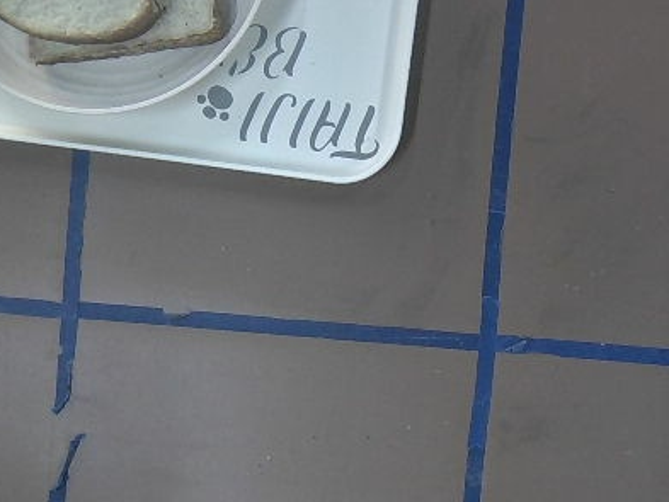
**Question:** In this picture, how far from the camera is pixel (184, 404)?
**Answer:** 18.3 inches.

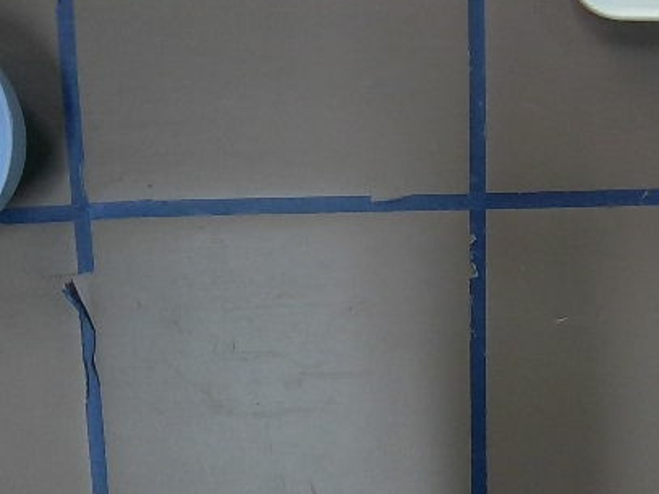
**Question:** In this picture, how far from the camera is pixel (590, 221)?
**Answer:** 17.4 inches.

